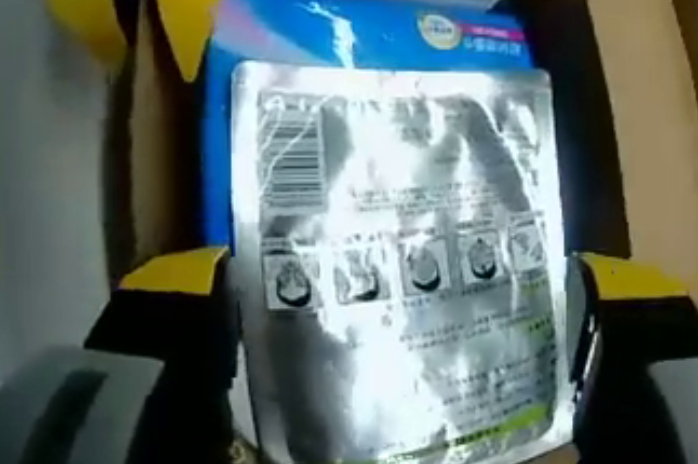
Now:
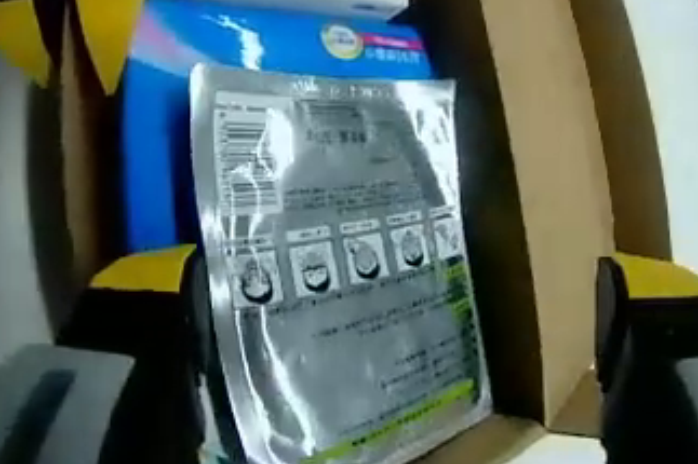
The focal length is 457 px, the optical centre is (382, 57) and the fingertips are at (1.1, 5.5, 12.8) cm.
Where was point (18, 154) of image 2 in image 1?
[94, 146]
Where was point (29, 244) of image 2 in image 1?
[101, 237]
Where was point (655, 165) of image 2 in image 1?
out of view
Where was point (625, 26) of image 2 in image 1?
out of view
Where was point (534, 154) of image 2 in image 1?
[637, 156]
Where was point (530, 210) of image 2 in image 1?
[633, 218]
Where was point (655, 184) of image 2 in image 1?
out of view
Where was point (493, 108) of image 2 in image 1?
[597, 105]
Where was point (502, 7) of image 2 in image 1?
out of view
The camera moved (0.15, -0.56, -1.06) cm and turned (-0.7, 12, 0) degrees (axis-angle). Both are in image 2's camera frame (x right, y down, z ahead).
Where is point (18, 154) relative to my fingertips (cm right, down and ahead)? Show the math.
Match in image 1: (94, 146)
Lens distortion: too large to triangulate
Depth ≈ 15.0 cm
Right of the camera ≈ -16.0 cm
Down from the camera ≈ 4.3 cm
From the fingertips = (right, down, depth) − fingertips = (-16.0, 4.3, 15.0) − (1.1, 5.5, 12.8) = (-17.1, -1.2, 2.2) cm
Would the fingertips close on that exact spot? no
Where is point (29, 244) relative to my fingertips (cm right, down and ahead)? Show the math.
Match in image 1: (101, 237)
Lens distortion: too large to triangulate
Depth ≈ 14.0 cm
Right of the camera ≈ -15.2 cm
Down from the camera ≈ 8.1 cm
From the fingertips = (right, down, depth) − fingertips = (-15.2, 8.1, 14.0) − (1.1, 5.5, 12.8) = (-16.3, 2.6, 1.2) cm
Would the fingertips close on that exact spot? no
